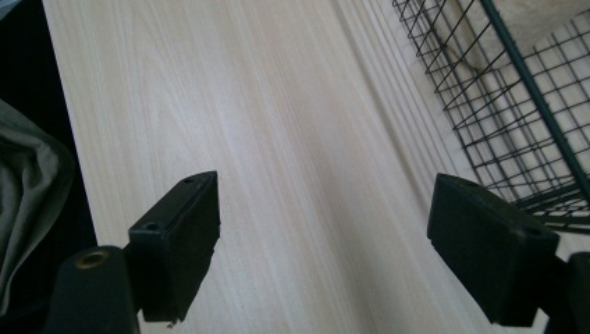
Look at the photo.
Prompt: The surface at (x=368, y=89) closer than 4 in to the lens?
Response: no

Prompt: How long would a straight line from the surface at (x=169, y=279) to the surface at (x=283, y=67) be, in inches?
Response: 6.6 in

Prompt: Could you work out the distance between the surface at (x=368, y=89) and the surface at (x=137, y=149), in inches?
Response: 6.4 in

